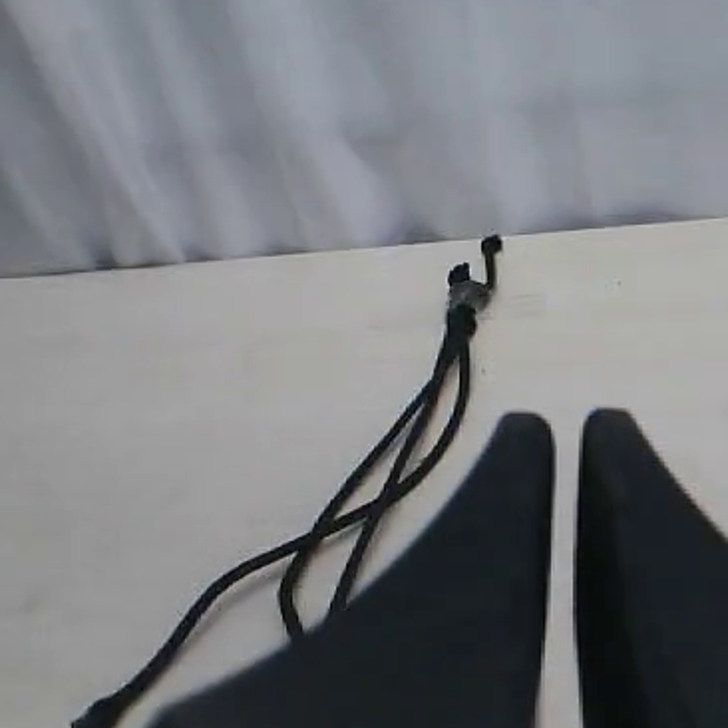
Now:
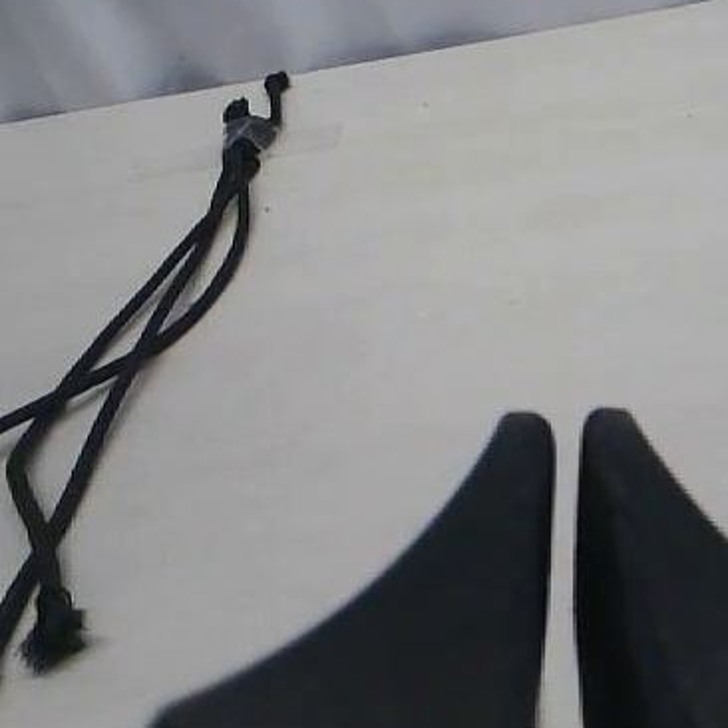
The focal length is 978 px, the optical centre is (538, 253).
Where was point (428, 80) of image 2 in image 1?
[623, 256]
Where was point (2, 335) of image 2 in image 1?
[268, 464]
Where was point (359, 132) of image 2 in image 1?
[561, 302]
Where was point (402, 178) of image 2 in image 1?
[600, 355]
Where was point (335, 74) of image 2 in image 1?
[541, 240]
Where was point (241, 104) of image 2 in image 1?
[463, 268]
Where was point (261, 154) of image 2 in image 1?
[477, 315]
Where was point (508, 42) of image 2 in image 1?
[696, 225]
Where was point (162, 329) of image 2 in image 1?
[400, 480]
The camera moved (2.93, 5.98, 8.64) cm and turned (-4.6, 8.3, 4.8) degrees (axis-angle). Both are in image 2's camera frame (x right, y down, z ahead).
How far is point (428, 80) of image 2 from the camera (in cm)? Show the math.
Match in image 1: (623, 256)
Lens distortion: small
With the camera's turn undone = (623, 256) rotated by (4.6, -8.3, -4.8) degrees = (478, 176)
Parallax in y = 176 − 80 = 96 px
Pixels from centre = 176 − 253 = -77 px
Depth = (focal length × move down − pixels from centre × move ahead) / parallax = (978 × 5.98 − (-77) × 8.64) / 96 = (5848.44 − (-665.28)) / 96 = 6513.72 / 96 = 67.9 cm
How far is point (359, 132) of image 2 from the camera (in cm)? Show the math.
Match in image 1: (561, 302)
Lens distortion: small
With the camera's turn undone = (561, 302) rotated by (4.6, -8.3, -4.8) degrees = (420, 227)
Parallax in y = 227 − 132 = 95 px
Pixels from centre = 227 − 253 = -26 px
Depth = (focal length × move down − pixels from centre × move ahead) / parallax = (978 × 5.98 − (-26) × 8.64) / 95 = (5848.44 − (-224.64)) / 95 = 6073.08 / 95 = 63.9 cm
